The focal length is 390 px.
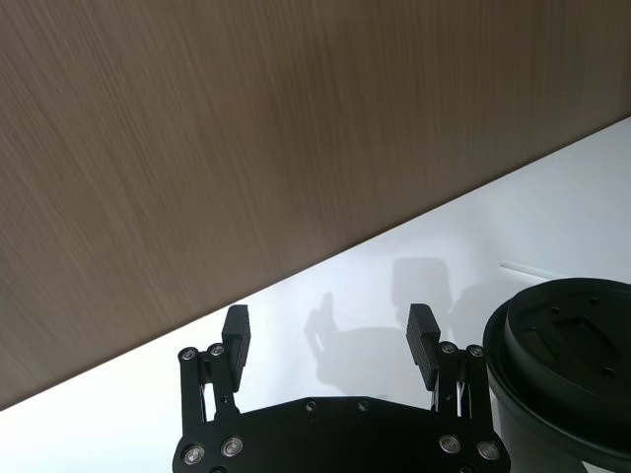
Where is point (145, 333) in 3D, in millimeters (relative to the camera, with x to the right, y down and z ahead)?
(-162, 91, 370)

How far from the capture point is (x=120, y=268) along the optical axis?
1.105ft

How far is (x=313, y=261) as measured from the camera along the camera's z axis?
1.410 ft

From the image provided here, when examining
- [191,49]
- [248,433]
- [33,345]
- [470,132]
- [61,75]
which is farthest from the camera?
[470,132]

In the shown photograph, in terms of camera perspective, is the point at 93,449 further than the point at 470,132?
No

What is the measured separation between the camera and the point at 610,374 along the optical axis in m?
0.135

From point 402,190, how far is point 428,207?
5.2 cm

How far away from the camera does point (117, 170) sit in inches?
12.10

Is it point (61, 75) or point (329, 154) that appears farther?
point (329, 154)

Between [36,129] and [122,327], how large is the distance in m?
0.182

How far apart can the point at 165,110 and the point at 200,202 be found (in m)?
0.082

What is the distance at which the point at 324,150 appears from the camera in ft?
1.261

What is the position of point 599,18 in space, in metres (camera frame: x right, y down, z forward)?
(0.362, -0.280, 0.489)

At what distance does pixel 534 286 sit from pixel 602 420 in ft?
0.205

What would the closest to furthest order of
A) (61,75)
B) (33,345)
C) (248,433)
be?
(248,433) < (61,75) < (33,345)

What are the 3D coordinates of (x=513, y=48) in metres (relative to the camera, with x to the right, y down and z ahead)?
(0.229, -0.219, 0.444)

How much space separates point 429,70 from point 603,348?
1.114ft

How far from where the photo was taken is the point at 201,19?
294 mm

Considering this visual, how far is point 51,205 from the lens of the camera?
0.295m

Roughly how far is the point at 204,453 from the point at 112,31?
0.287 meters

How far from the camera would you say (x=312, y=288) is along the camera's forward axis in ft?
1.283

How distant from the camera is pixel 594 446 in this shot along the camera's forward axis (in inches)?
4.94

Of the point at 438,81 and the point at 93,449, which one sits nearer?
the point at 93,449
